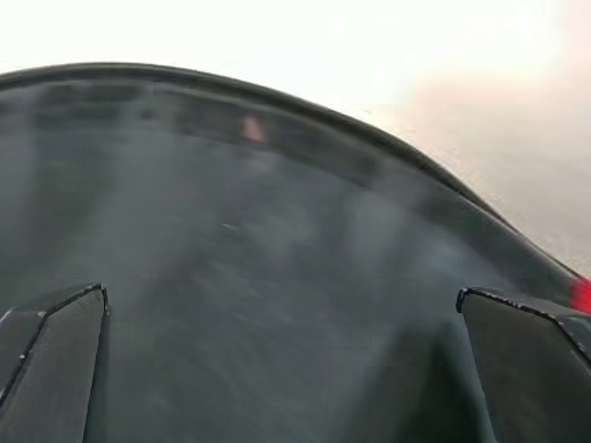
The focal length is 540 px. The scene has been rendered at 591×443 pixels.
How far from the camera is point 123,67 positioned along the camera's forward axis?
0.513 feet

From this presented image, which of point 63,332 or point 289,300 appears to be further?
point 289,300

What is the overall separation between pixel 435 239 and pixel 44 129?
0.104 metres

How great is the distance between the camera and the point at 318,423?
97 millimetres

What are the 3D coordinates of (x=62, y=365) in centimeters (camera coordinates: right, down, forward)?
(-3.3, 2.1, 7.3)

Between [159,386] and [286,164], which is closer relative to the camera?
[159,386]

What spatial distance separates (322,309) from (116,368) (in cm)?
4.3

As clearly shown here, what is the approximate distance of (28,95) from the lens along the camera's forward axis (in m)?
0.145

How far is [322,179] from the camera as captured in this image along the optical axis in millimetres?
142

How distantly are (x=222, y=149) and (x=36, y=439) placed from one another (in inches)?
3.75

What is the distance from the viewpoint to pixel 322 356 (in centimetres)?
10.6

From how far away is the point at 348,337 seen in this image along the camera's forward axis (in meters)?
0.110

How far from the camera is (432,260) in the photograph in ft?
0.417

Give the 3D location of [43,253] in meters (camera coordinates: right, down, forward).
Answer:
(-0.055, 0.007, 0.112)

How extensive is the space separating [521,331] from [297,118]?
90mm

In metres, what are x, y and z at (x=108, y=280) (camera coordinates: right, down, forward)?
(-0.040, 0.013, 0.110)

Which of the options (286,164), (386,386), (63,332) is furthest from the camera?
(286,164)

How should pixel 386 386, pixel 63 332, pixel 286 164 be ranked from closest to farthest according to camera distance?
1. pixel 63 332
2. pixel 386 386
3. pixel 286 164

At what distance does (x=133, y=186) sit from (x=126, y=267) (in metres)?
0.026

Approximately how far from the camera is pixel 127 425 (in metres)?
0.091

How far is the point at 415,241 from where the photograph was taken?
130 millimetres
